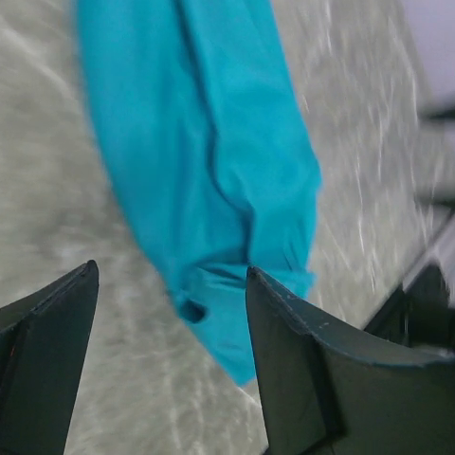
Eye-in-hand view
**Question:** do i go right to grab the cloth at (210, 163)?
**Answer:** yes

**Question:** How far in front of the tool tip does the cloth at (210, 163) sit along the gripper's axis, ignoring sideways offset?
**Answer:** ~17.9 cm

